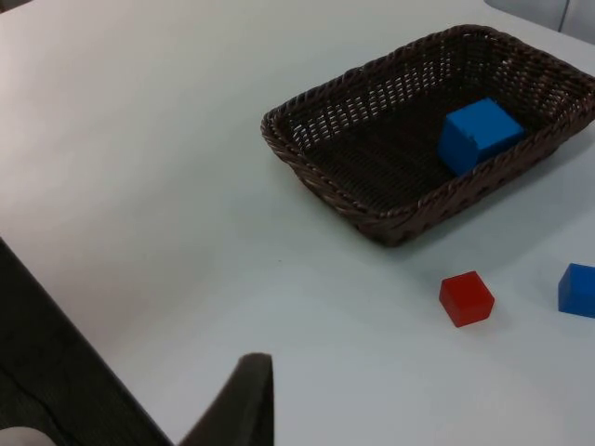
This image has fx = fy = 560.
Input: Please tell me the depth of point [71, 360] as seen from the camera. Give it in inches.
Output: Approx. 51.3 in.
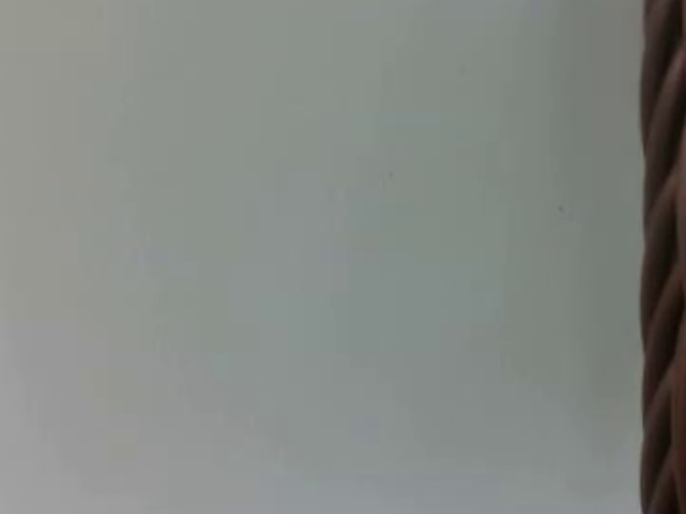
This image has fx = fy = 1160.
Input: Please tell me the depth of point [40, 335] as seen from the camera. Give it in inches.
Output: Approx. 12.4 in.
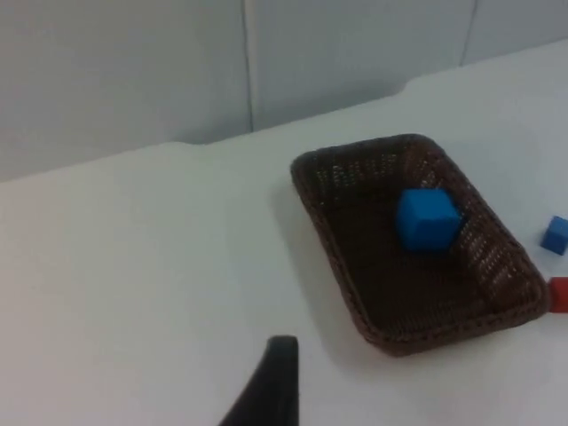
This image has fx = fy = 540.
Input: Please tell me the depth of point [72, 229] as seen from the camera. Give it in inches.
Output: Approx. 26.4 in.
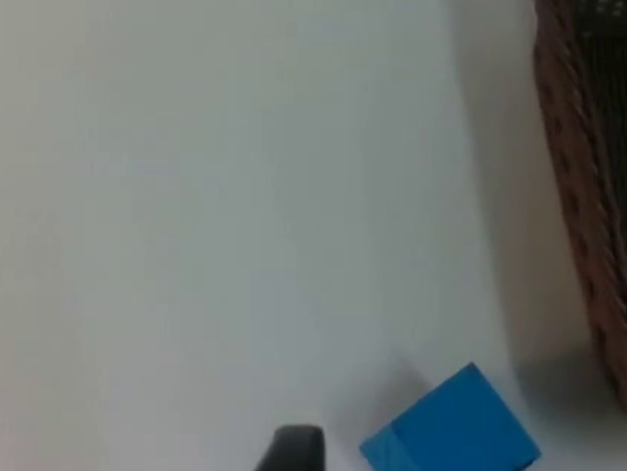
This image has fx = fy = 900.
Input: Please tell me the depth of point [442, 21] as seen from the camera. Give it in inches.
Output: Approx. 21.1 in.
